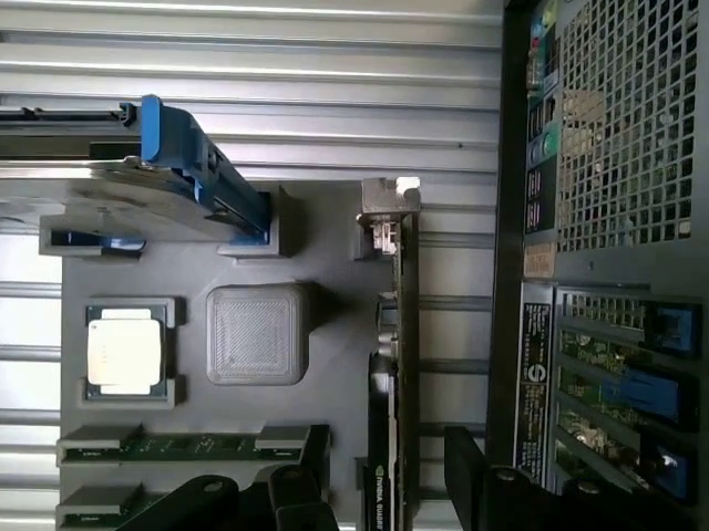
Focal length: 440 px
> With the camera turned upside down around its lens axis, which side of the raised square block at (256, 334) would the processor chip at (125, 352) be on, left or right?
right
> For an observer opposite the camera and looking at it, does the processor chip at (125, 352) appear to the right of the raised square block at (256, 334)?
yes
